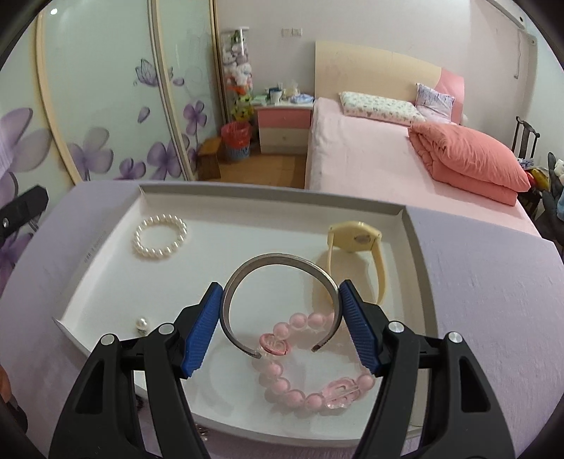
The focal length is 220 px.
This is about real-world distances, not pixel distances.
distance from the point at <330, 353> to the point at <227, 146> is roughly one hundred eighty-one centimetres
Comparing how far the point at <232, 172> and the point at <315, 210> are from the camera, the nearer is the point at <315, 210>.
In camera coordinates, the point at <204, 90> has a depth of one hundred forty-eight centimetres.
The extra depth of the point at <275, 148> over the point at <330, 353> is one hundred sixty-eight centimetres.
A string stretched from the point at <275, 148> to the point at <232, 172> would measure forty-four centimetres.
